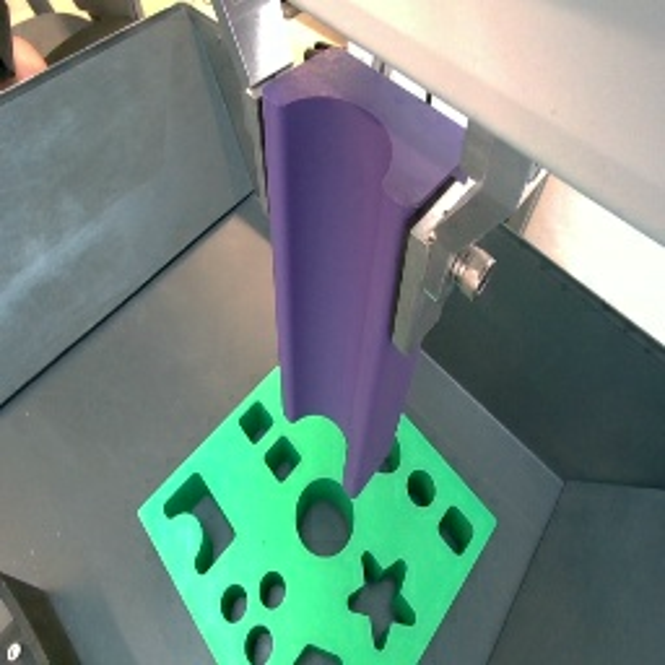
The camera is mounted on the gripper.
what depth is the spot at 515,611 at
369 mm

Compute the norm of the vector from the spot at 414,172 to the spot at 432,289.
25 mm

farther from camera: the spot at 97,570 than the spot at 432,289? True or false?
True

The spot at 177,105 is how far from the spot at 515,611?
591 mm

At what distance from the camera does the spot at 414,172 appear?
112 mm

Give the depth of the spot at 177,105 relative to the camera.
544 mm

